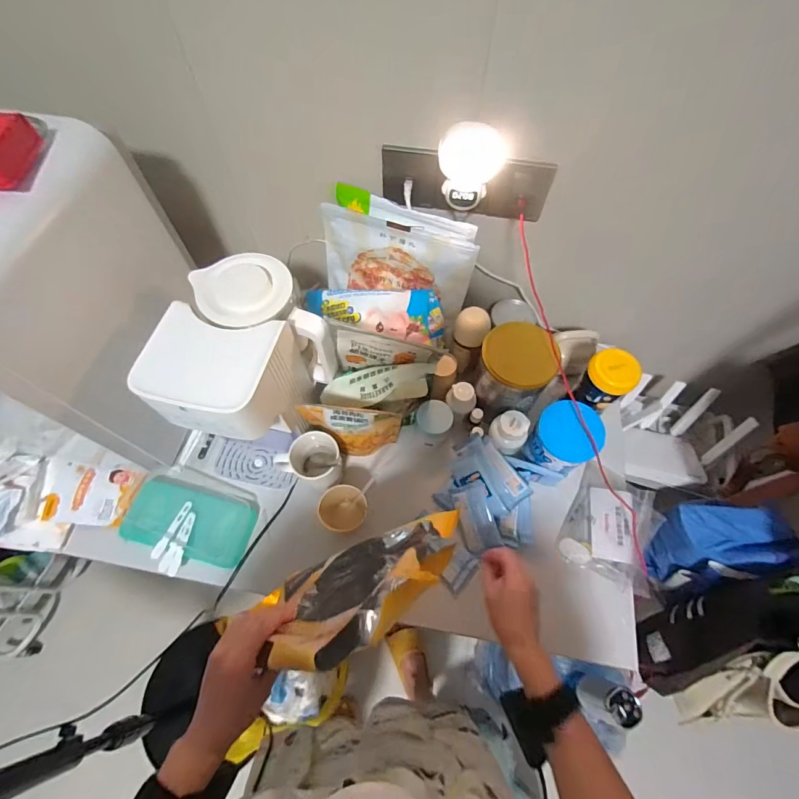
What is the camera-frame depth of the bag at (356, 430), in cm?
67.0
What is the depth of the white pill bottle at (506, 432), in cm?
67.9
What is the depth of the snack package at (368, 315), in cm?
70.2
